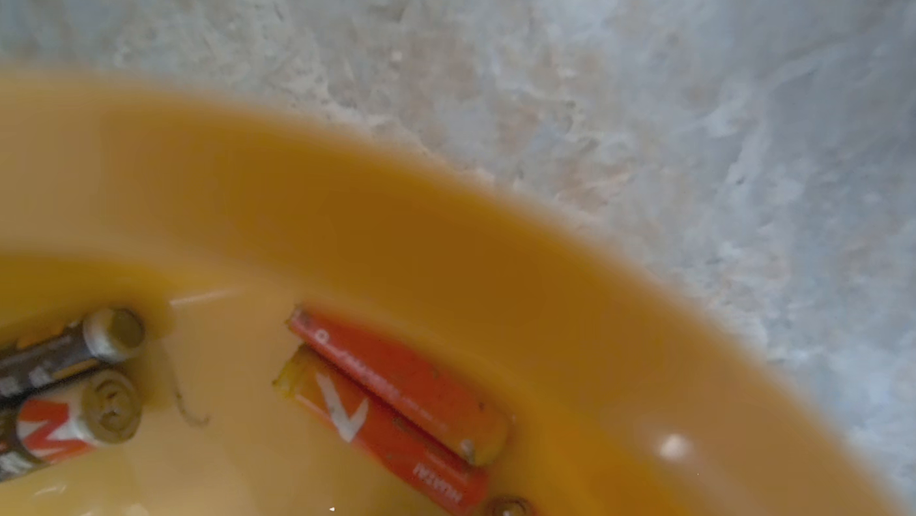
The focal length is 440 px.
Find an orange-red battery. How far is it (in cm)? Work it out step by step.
Pixel: (309, 381)
Endpoints: (286, 365), (480, 502)
Apparent span = √((480 − 286)² + (502 − 365)²) = 237 px
Actual span ≈ 4.3 cm
Distance = focal length × actual span ÷ apparent span = 440 × 4.3 ÷ 237 = 8.0 cm
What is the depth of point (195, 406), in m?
0.09
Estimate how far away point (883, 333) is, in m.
0.08
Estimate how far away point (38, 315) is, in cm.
8.4
